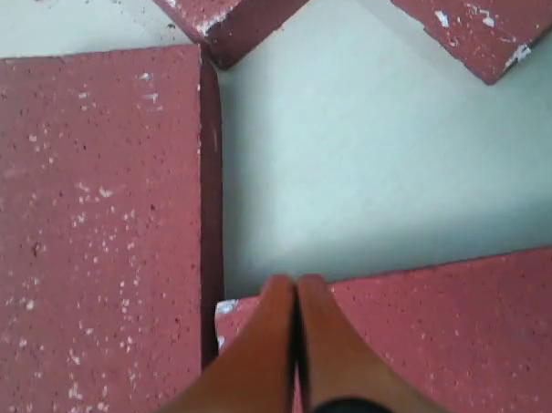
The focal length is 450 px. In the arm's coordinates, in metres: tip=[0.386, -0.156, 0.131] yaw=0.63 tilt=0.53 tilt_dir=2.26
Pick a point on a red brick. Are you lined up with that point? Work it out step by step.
Red brick: at (232, 22)
Spot straight below the gripper: (301, 287)
Offset right in the picture ≈ -0.038 m
Offset up in the picture ≈ 0.147 m
Picture right, in the arm's axes = (cos(yaw), sin(yaw)) = (cos(0.63), sin(0.63)) = (0.808, 0.589)
Picture up, in the arm's axes = (-sin(yaw), cos(yaw)) = (-0.589, 0.808)
Move = offset right * picture right + offset up * picture up = -0.038 * (0.808, 0.589) + 0.147 * (-0.589, 0.808) = (-0.117, 0.096) m
New position = tip + move = (0.386, -0.156) + (-0.117, 0.096) = (0.269, -0.060) m
Length of the move = sqrt((-0.117)^2 + 0.096^2) = 0.151 m
Lined up (within 0.02 m)? 0.151 >= 0.02, so no
